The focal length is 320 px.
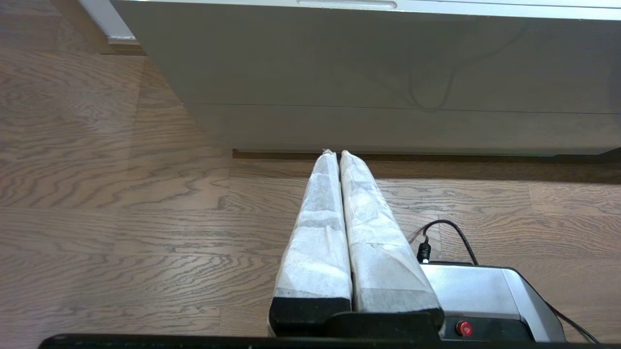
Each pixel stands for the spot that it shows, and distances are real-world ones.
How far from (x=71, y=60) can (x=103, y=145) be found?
0.339 m

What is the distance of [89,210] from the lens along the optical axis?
910mm

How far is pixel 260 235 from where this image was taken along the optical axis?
911 mm

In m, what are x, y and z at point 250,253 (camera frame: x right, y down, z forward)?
(-0.173, 0.210, 0.896)

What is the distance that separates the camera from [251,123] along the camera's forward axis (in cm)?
74.9

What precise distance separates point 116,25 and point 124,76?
15.3 cm

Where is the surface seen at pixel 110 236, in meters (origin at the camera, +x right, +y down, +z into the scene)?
(-0.570, 0.162, 0.892)

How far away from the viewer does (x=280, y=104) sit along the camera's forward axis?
65.8 centimetres

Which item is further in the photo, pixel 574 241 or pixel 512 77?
pixel 574 241

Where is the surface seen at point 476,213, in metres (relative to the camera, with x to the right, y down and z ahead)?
(0.506, 0.104, 0.971)

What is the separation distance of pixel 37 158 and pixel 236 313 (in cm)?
76.1

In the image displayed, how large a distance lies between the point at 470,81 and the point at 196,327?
2.858ft

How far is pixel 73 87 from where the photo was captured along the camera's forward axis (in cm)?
101.4

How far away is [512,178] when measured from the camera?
1009 millimetres

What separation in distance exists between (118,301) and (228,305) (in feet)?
0.968

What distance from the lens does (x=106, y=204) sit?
916mm

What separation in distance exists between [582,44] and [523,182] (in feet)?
2.060

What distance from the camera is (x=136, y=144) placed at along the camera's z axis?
3.180ft

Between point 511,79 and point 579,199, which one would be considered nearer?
point 511,79

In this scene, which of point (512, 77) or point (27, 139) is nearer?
point (512, 77)

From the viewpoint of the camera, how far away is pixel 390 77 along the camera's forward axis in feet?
1.891
